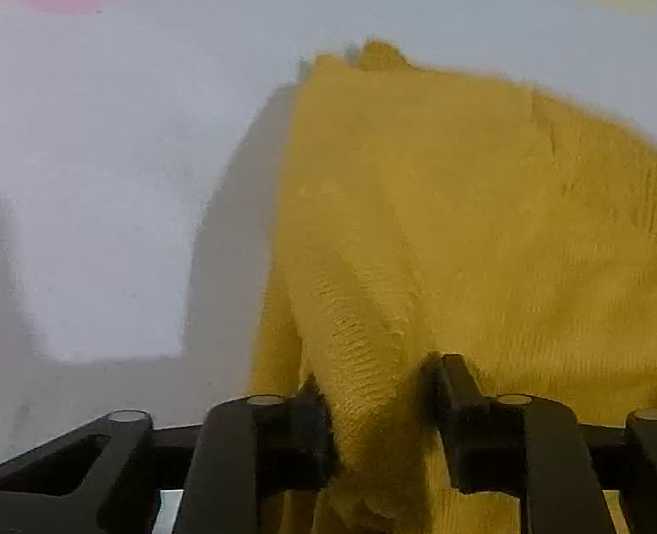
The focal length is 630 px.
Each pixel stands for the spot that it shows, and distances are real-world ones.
1. Say how far the spot at pixel (540, 179) is from the spot at pixel (203, 107).
11.0 cm
2. Say how far the spot at pixel (602, 95) is from the spot at pixel (12, 218).
23.3 cm
3. Say how far the spot at pixel (567, 84) is from the spot at pixel (290, 419).
20.6 cm
4. The spot at pixel (567, 84) is how far from the camera?
24.8 cm
5. what depth is the spot at pixel (203, 107) at
19.6 cm
